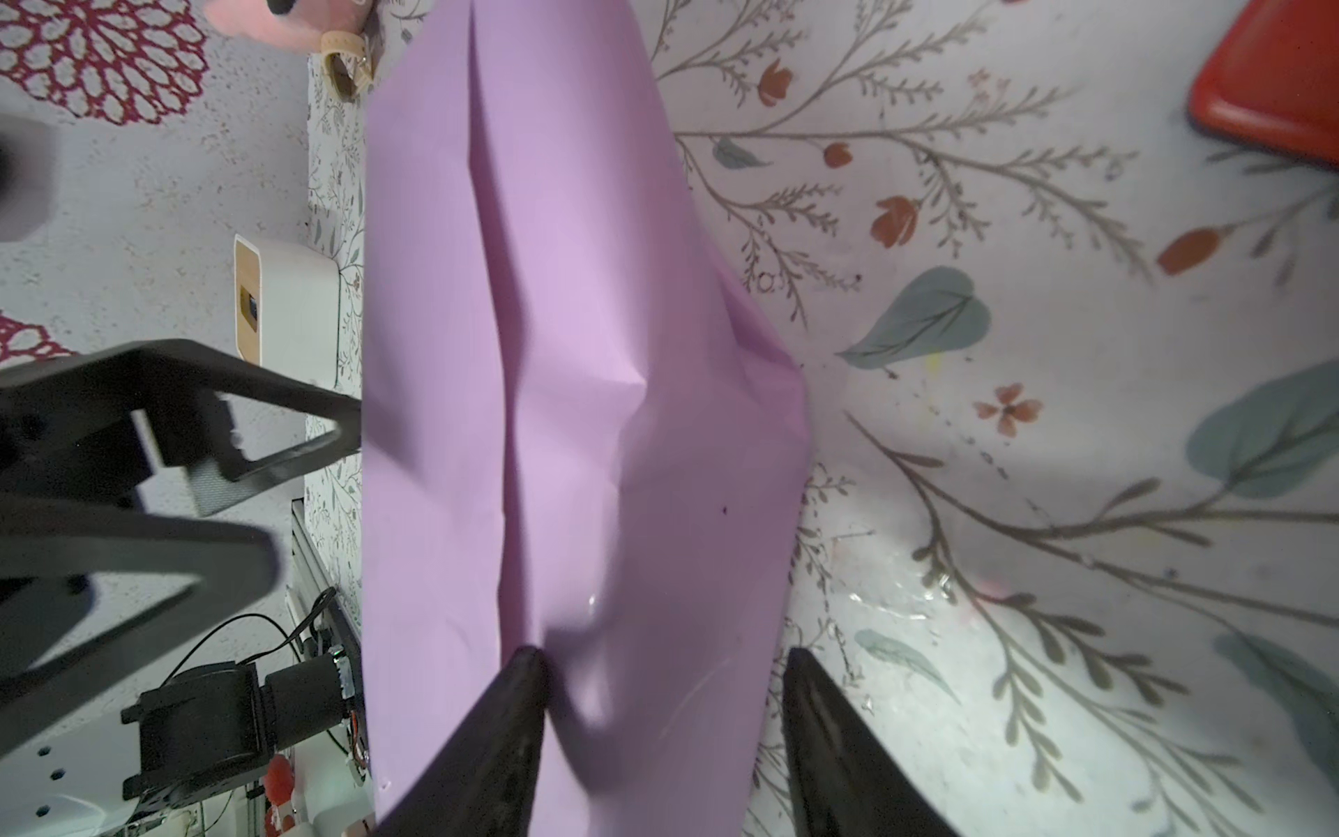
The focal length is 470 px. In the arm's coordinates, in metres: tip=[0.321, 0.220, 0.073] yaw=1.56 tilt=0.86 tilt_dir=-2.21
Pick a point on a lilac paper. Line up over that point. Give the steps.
Lilac paper: pixel (593, 533)
Spot straight below the gripper: (660, 674)
Gap right in the image ≈ 0.001 m
Gap up in the image ≈ 0.031 m
Image right, in the arm's axes = (cos(yaw), sin(yaw)) = (cos(1.56), sin(1.56)) = (0.011, 1.000)
Image up, in the arm's axes = (-sin(yaw), cos(yaw)) = (-1.000, 0.011)
Move = gap right * image right + gap up * image up = 0.001 * (0.011, 1.000) + 0.031 * (-1.000, 0.011) = (-0.031, 0.001) m
Target = tip + move = (0.321, 0.220) + (-0.031, 0.001) = (0.290, 0.221) m
Distance to move = sqrt((-0.031)^2 + 0.001^2) = 0.031 m
Already lined up (within 0.02 m)? 0.031 >= 0.02, so no
